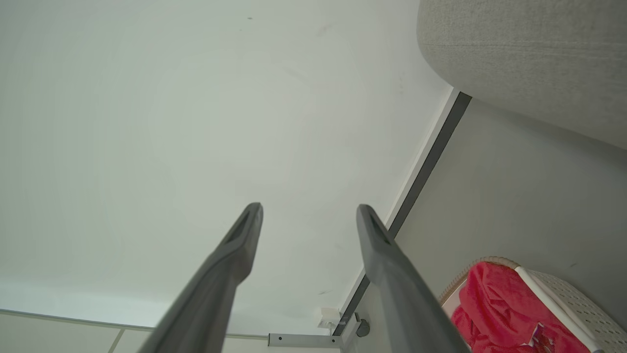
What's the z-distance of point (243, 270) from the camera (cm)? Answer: About 8.3 centimeters from the camera.
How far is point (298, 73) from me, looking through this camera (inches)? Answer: The camera is 22.4 inches from point (298, 73).
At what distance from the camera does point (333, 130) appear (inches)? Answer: Depth: 25.6 inches.
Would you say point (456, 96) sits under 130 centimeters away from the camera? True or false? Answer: True
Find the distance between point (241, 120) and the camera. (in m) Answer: Close to 0.619 meters.
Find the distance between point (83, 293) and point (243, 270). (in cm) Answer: They're about 127.5 centimeters apart.
